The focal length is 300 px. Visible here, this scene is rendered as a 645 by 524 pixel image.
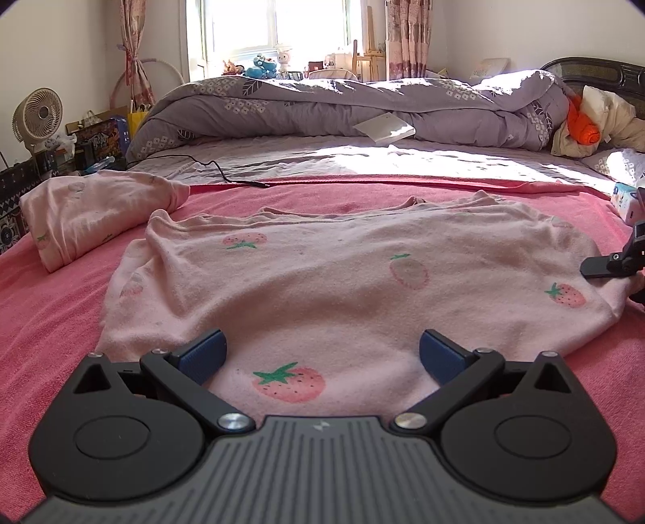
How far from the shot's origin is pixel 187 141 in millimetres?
891

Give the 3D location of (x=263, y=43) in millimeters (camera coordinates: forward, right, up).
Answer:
(2390, -604, 2188)

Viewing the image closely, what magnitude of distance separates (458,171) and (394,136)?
0.874 feet

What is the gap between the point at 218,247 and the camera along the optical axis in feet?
0.699

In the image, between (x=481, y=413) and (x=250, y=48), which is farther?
(x=250, y=48)

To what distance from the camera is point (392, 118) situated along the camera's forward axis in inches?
32.15

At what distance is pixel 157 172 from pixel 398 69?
197.5 cm

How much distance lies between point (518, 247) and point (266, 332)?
20.2 cm

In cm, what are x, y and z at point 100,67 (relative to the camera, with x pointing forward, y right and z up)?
(152.7, -180.8, 157.9)

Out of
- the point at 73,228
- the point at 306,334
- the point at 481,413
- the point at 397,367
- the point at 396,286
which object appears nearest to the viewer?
the point at 481,413

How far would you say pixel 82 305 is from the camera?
0.575ft

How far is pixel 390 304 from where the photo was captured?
17.1 centimetres

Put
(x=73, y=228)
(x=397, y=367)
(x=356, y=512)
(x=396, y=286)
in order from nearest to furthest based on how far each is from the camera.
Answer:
(x=356, y=512), (x=397, y=367), (x=396, y=286), (x=73, y=228)

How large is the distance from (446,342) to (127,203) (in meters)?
0.360

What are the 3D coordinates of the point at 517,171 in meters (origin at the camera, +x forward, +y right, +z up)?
(0.607, 0.477, 0.224)

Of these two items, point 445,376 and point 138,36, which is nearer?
point 445,376

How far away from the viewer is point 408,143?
79.9cm

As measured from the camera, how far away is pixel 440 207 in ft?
1.005

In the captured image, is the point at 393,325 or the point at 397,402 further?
the point at 393,325

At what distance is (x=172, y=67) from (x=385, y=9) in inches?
67.62

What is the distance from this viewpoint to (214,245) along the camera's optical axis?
21.6 centimetres

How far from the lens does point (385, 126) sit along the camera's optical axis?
0.799m

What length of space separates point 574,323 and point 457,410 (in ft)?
0.487
